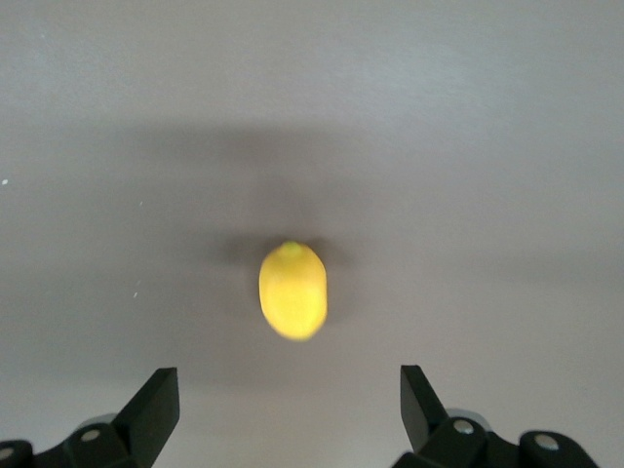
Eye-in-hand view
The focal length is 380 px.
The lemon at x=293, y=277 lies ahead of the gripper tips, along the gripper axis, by 15.7 centimeters.
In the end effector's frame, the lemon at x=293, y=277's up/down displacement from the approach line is 0.6 centimeters up.
